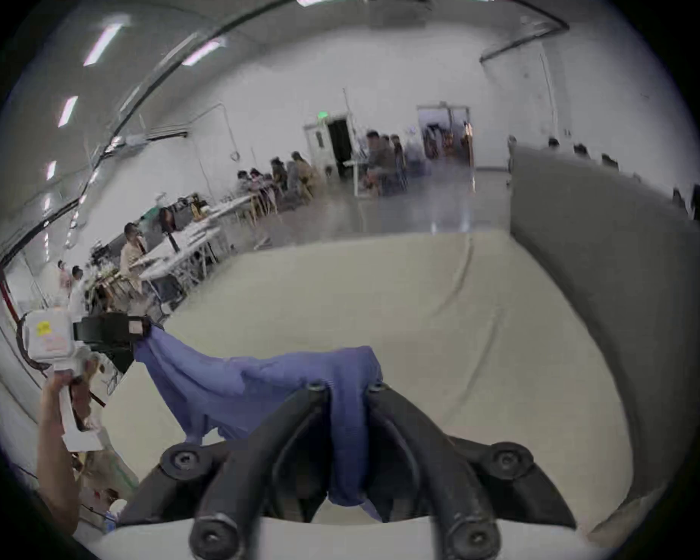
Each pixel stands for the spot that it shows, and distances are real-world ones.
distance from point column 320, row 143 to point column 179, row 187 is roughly 6.74m
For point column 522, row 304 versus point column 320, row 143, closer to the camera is point column 522, row 304.
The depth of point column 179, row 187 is 6.97m.
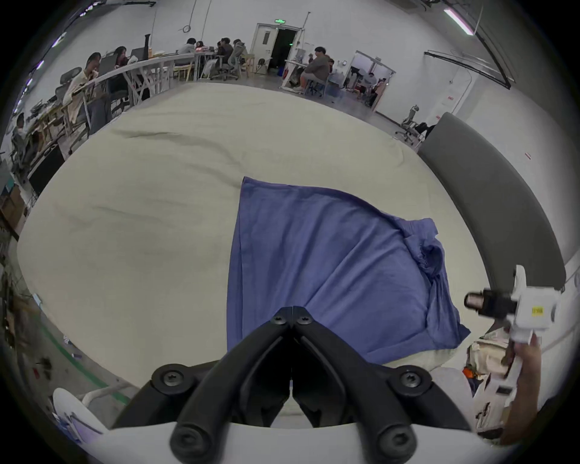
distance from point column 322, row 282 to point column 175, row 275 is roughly 0.22m
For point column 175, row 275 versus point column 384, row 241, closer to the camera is point column 175, row 275.
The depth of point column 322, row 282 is 0.26m.
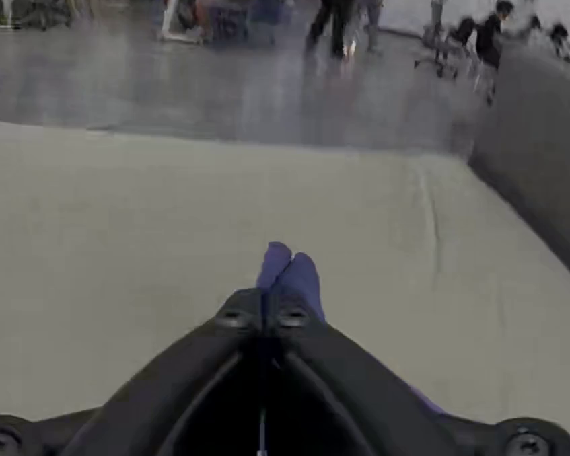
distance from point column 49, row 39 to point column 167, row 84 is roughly 1.72m
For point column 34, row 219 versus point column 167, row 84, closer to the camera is point column 34, row 219.
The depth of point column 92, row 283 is 0.69m.
